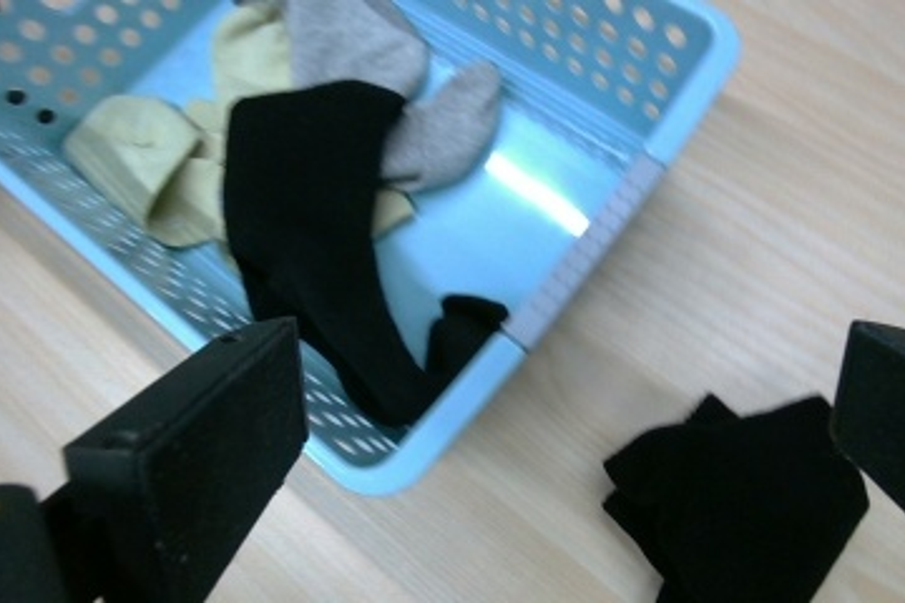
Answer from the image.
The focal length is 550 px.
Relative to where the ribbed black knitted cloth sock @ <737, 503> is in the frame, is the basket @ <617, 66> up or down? up
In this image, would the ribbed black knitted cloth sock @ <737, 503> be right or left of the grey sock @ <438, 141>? right
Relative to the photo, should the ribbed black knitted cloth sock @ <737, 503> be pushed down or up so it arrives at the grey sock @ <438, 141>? up
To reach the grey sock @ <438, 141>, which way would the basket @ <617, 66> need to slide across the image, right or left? left
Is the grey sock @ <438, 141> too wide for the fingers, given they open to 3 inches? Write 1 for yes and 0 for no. 0
